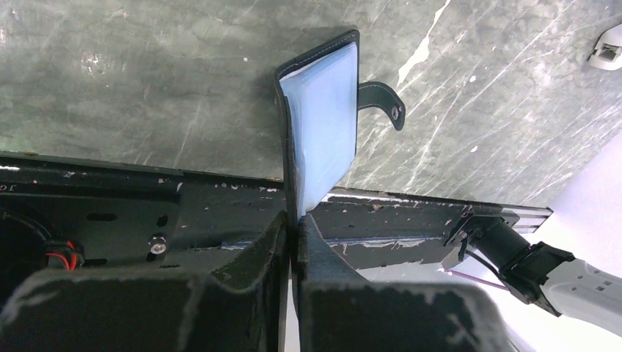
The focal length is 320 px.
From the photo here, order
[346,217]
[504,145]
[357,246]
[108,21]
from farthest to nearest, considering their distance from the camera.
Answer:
[504,145], [357,246], [346,217], [108,21]

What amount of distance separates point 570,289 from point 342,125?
15.29 inches

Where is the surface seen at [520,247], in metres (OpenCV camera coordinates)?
(0.319, 0.106, 0.476)

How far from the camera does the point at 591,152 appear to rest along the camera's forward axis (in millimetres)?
577

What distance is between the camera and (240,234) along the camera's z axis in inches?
10.51

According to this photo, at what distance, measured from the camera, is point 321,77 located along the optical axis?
17.6 centimetres

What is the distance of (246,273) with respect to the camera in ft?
0.250

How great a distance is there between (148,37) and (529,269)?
0.527 metres

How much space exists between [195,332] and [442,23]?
0.262 metres

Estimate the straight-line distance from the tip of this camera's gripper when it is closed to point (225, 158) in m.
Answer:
0.091

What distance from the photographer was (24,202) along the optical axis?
0.532ft

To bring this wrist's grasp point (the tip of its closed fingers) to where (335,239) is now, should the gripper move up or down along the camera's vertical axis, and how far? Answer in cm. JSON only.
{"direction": "down", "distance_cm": 4.9}

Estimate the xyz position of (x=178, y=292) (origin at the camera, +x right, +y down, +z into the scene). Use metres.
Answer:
(-0.014, 0.012, 0.033)

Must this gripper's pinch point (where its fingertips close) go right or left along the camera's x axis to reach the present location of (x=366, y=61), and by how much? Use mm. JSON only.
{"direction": "right", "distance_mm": 45}

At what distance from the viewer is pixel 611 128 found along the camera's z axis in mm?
546

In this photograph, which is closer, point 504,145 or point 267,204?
point 267,204

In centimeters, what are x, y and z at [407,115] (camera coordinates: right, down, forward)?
(8.5, -5.5, 27.7)

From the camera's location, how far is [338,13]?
0.190 m

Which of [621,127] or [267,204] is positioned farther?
[621,127]

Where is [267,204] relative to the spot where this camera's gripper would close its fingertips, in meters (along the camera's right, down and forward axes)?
(-0.029, 0.005, 0.114)

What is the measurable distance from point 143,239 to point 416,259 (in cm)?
39.8

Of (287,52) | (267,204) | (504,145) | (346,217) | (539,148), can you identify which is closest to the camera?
(287,52)

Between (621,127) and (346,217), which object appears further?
(621,127)

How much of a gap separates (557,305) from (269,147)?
1.416 ft

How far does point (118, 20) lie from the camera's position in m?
0.143

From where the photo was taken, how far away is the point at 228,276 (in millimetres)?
72

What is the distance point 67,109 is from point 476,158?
0.395 m
